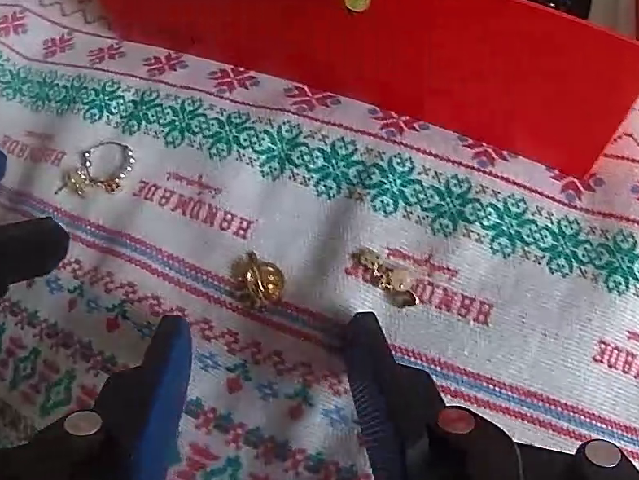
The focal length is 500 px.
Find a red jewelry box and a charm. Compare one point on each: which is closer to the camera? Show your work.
Red jewelry box: at (532, 81), depth: about 10.9 cm
Charm: at (256, 279), depth: about 13.7 cm
Comparison: 10.9 < 13.7
Closer to the camera: red jewelry box
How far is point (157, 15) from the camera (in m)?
0.165
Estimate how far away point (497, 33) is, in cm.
10.2
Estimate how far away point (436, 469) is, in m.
0.068
